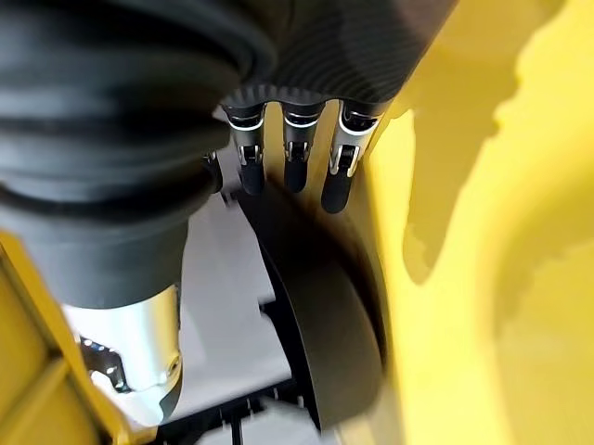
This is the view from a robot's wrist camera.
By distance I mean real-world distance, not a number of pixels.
what is distance between the spot at pixel (351, 363) and the spot at pixel (397, 57)
A rough figure will do.
159 millimetres
Not the pixel distance, the real one: how far is the spot at pixel (395, 407) from the spot at pixel (380, 192)? A rough figure will do.
159 millimetres
What's the depth of the spot at pixel (395, 407) in this frame? A rough figure will do.
210 millimetres
